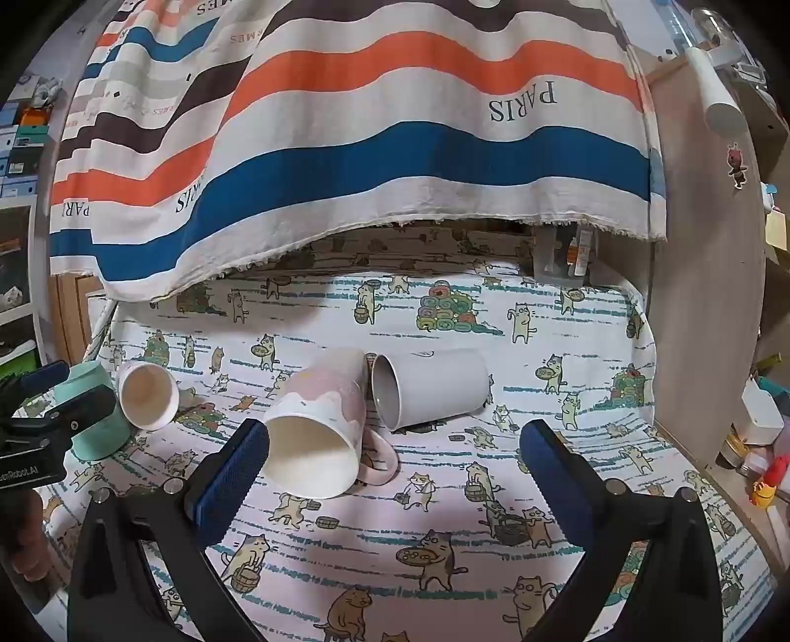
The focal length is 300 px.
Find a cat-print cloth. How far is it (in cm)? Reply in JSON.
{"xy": [459, 549], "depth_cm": 16.4}
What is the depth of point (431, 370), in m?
0.300
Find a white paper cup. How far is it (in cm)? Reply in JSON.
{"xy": [415, 388], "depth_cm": 28.5}
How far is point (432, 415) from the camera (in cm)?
30.2
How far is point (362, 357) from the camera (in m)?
0.359
